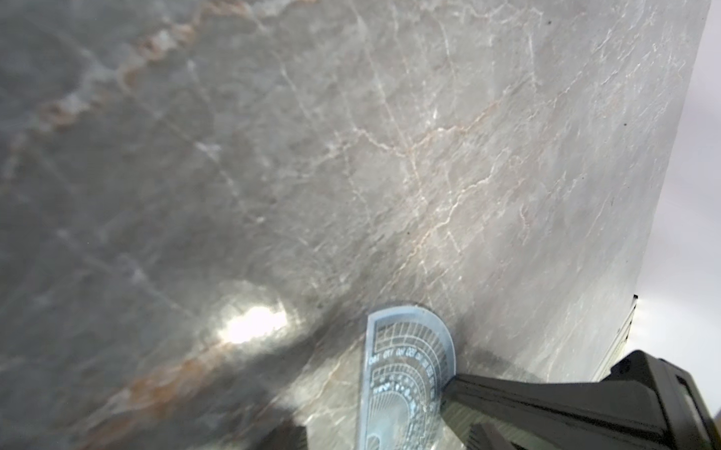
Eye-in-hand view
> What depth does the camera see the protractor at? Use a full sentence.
The distance from the camera to the protractor is 5.1 inches.
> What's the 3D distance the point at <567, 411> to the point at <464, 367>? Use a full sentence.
A straight line from the point at <567, 411> to the point at <464, 367> would be 2.0 inches long.
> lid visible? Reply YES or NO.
NO
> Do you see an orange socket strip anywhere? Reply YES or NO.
NO
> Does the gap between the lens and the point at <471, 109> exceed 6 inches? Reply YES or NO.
NO
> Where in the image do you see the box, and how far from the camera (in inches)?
No box in view, so I can't say.
